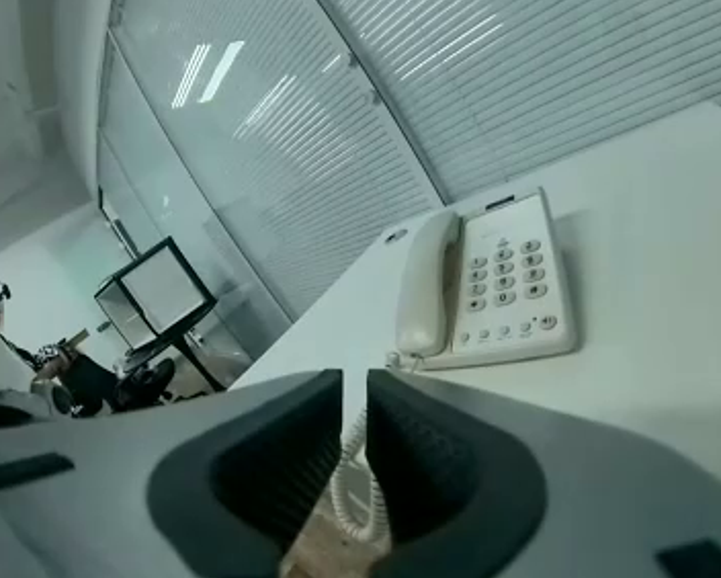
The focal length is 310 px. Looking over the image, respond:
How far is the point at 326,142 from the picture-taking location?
782 mm

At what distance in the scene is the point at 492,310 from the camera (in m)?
0.269

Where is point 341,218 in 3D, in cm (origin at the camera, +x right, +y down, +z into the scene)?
(-6.1, -21.8, 94.3)

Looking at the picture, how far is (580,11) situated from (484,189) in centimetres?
40.9

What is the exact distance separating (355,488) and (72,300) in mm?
4579

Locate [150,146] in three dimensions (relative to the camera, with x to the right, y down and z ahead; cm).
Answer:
(-119.0, -74.1, 139.6)

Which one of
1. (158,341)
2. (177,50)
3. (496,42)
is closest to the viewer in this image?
(496,42)

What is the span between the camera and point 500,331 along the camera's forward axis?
25.1cm

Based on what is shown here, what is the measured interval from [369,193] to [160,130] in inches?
47.99

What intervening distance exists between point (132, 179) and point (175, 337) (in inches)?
49.62

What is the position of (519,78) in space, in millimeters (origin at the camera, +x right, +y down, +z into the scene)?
(308, -378, 456)

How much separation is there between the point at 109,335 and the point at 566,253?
4491 millimetres

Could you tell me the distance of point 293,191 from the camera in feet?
3.234

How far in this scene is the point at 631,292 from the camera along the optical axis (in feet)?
0.735

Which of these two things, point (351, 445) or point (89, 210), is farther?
point (89, 210)

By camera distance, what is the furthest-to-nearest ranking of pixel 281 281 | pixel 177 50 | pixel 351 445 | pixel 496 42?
pixel 281 281
pixel 177 50
pixel 496 42
pixel 351 445

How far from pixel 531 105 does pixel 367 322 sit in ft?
1.646

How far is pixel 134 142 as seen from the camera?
151.3 centimetres

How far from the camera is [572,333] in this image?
21.9cm

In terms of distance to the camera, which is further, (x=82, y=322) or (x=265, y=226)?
(x=82, y=322)

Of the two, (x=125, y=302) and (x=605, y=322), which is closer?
(x=605, y=322)

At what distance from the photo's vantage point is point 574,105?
17.19 inches

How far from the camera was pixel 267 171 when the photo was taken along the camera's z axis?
3.252 ft
